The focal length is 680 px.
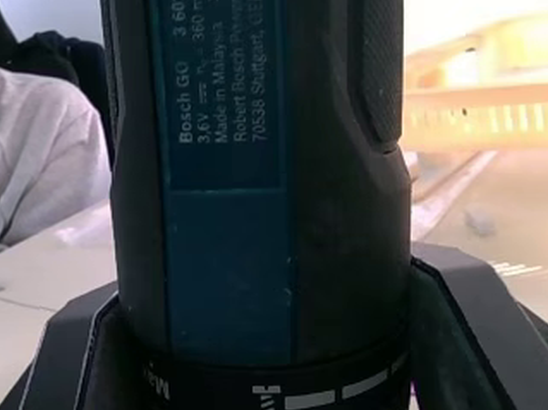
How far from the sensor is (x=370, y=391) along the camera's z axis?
8.1 centimetres

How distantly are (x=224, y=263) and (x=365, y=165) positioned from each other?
18mm

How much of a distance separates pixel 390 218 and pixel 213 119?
23 mm

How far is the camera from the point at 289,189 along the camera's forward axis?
0.229ft

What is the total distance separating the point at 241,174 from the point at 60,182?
0.891 meters

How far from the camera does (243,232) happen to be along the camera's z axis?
71 millimetres

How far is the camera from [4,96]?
0.870 m

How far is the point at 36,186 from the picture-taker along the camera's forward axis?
896mm

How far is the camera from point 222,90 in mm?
68

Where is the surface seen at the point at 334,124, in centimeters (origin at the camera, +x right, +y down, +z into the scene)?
(0.6, -0.8, 6.9)

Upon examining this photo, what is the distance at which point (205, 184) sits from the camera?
7.1 centimetres

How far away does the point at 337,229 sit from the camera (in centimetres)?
7.2

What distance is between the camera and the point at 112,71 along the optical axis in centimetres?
7.5

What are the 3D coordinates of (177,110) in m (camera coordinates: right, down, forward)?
(-0.010, -0.010, 0.069)

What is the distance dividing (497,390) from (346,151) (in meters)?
0.027

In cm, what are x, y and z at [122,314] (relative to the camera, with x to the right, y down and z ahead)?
(-1.9, 1.4, 8.3)

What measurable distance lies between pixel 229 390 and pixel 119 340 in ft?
0.051
